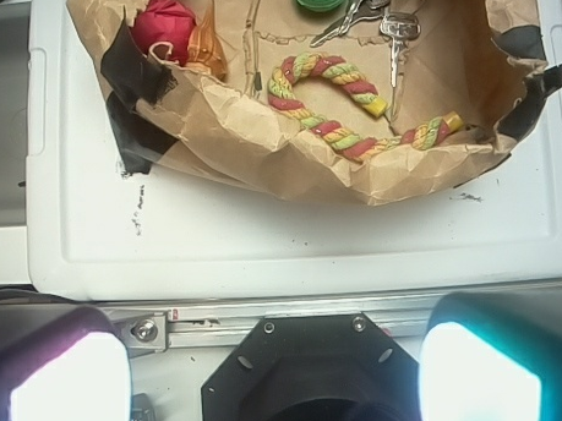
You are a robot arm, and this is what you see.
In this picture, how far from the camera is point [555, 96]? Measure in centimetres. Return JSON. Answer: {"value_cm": 29.9}
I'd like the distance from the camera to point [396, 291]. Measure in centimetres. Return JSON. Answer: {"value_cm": 29.5}
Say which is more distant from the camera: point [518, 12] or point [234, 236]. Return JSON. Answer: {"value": "point [234, 236]"}
